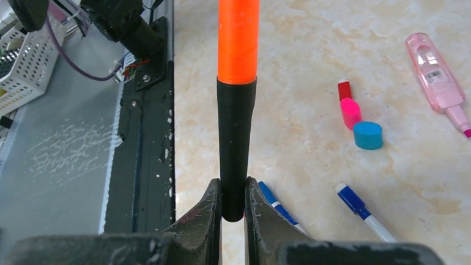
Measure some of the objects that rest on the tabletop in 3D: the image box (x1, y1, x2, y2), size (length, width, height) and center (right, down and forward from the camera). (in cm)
- blue cap: [353, 121, 384, 150], [2.4, 1.6, 3.0], [13.1, 0.5, 25.7] cm

